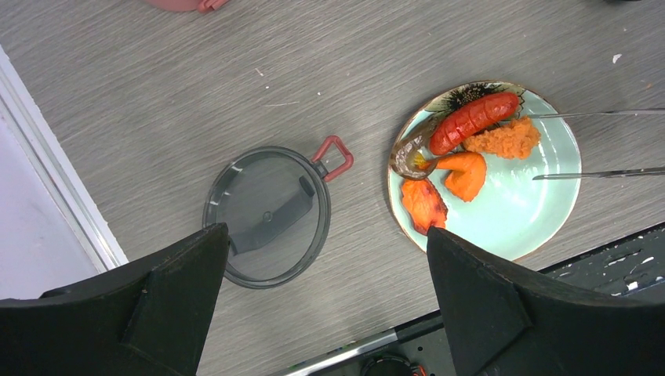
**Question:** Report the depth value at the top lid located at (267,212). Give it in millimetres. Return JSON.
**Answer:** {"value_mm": 385}

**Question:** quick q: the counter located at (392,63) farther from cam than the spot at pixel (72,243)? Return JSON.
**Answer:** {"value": false}

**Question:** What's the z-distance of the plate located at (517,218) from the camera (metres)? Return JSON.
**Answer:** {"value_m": 0.372}

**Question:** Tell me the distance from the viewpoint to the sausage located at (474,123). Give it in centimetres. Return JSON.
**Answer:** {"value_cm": 32.6}

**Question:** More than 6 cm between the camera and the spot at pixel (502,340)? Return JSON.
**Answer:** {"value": true}

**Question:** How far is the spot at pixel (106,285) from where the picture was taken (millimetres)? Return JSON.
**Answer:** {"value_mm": 79}

